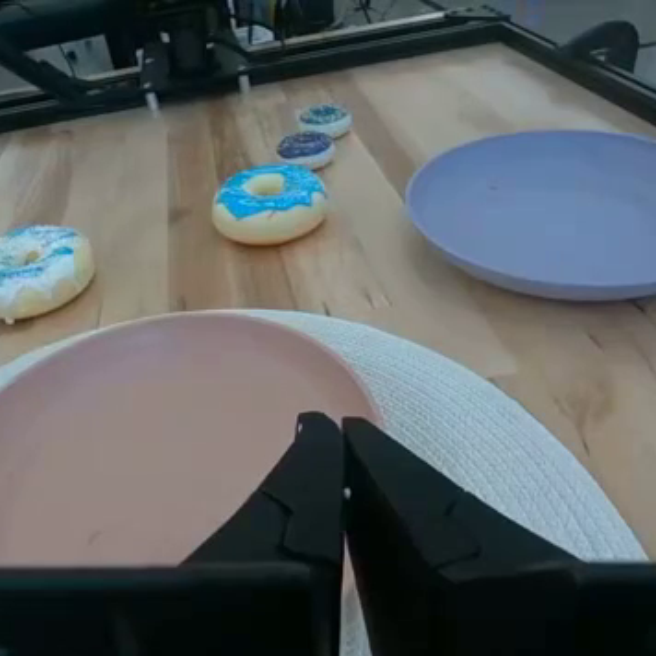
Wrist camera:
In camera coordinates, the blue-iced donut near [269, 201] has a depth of 41.3 centimeters.
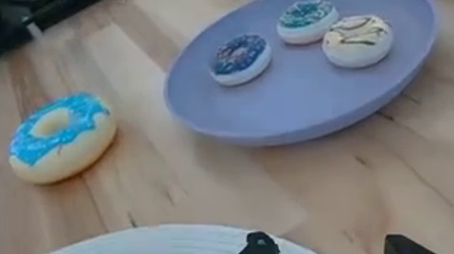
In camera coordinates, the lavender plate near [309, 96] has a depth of 32.2 centimeters.
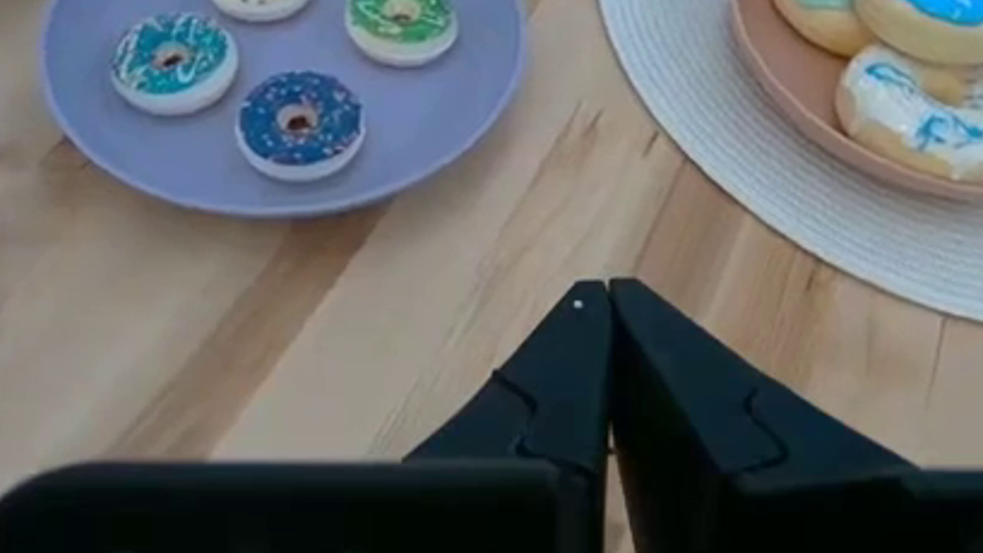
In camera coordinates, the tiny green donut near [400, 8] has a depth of 33.6 centimeters.
